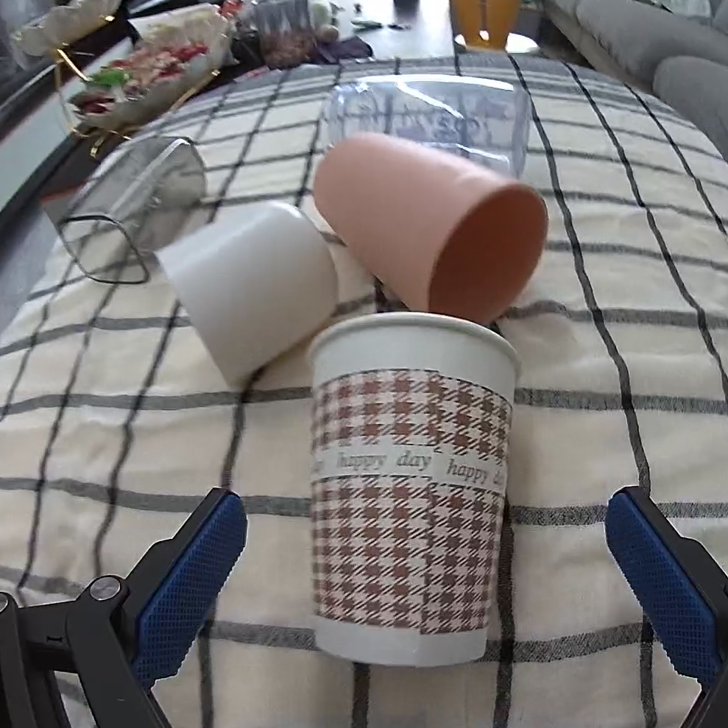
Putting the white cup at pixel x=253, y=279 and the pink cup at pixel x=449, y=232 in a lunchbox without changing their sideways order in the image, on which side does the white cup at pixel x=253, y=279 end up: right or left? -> left
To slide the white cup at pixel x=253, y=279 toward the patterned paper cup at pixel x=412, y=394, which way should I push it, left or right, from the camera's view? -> right
